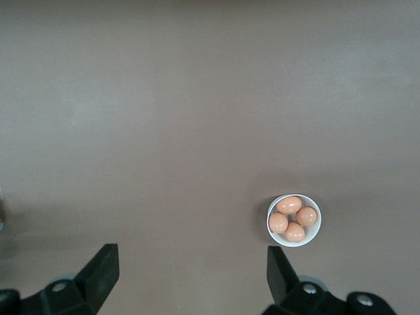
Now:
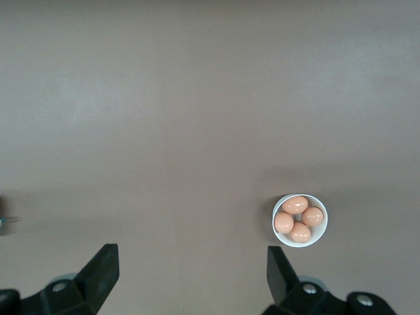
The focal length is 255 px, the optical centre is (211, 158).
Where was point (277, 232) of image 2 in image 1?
[272, 232]
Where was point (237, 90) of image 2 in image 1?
[231, 94]
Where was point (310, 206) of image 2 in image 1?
[303, 206]
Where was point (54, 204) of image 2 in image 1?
[54, 207]
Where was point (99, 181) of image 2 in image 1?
[97, 184]
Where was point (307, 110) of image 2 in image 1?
[299, 112]
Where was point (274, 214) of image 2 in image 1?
[269, 214]
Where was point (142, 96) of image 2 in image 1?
[138, 101]
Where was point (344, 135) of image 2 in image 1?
[336, 136]
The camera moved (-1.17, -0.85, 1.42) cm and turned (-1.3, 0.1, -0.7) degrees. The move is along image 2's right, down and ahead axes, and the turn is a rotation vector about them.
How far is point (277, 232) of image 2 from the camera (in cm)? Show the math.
Same point in image 1: (272, 232)
Lens distortion: small
Corrected for the turn = (272, 232) rotated by (1.3, -0.1, 0.7) degrees = (270, 226)
Disparity in x = 270 - 277 = -7 px, too small to triangulate
Estimated depth ≈ 54.5 cm
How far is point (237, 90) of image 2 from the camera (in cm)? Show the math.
Same point in image 1: (231, 94)
Lens distortion: small
Corrected for the turn = (231, 94) rotated by (1.3, -0.1, 0.7) degrees = (231, 88)
Disparity in x = 231 - 237 = -6 px, too small to triangulate
Estimated depth ≈ 53.8 cm
